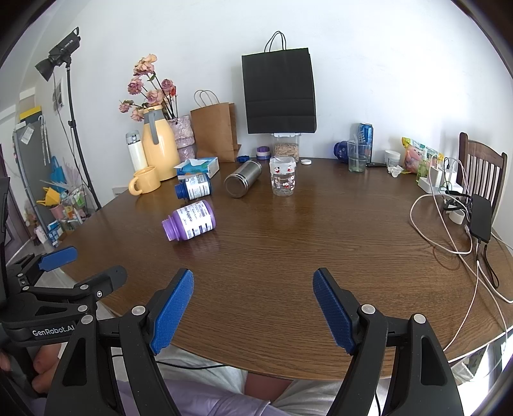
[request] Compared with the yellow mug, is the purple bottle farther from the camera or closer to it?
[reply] closer
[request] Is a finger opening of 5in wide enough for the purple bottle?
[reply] yes
